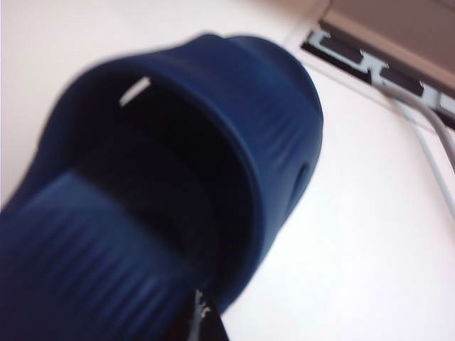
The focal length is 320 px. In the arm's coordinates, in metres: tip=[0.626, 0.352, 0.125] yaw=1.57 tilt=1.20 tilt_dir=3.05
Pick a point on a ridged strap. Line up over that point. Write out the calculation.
Ridged strap: at (234, 142)
Where the gripper would land: (180, 334)
Error right in the picture ≈ 0.006 m
Error up in the picture ≈ 0.048 m
Picture right, in the arm's axes = (cos(yaw), sin(yaw)) = (cos(1.57), sin(1.57)) = (0.001, 1.000)
Picture up, in the arm's axes = (-sin(yaw), cos(yaw)) = (-1.000, 0.001)
Move = error right × picture right + error up × picture up = 0.006 × (0.001, 1.000) + 0.048 × (-1.000, 0.001) = (-0.048, 0.006) m
New position = tip + move = (0.626, 0.352) + (-0.048, 0.006) = (0.578, 0.358) m
Distance to move = √((-0.048)² + 0.006²) = 0.048 m
Lined up before moving (within 0.02 m)? 0.048 ≥ 0.02, so no
